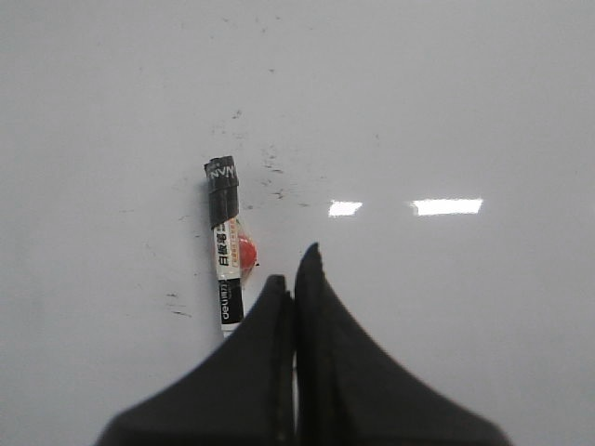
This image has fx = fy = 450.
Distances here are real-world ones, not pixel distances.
Point 195,133 and point 544,296 sit about 27 centimeters from each other.
Measured from the camera, point 175,104 is 33 centimeters away.
In this image, the depth of point 151,356 is roughly 32 centimeters.
As the crow flies, point 121,16 to point 151,356 is 24 centimeters.
The scene depth at point 544,296 is 32 centimeters.
Along the camera's viewing axis, point 195,133 is 33 centimeters out.
